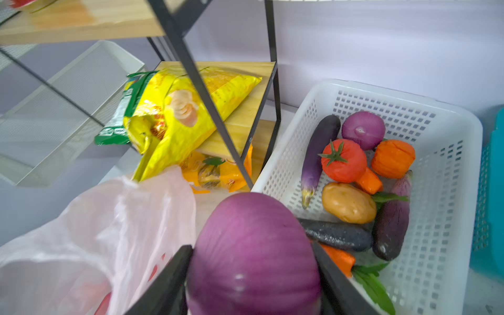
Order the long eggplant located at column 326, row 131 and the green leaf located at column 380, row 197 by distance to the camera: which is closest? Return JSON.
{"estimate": "green leaf"}
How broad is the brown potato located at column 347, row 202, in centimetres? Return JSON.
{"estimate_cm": 5.8}
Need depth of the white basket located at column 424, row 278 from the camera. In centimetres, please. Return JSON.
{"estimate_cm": 22.6}
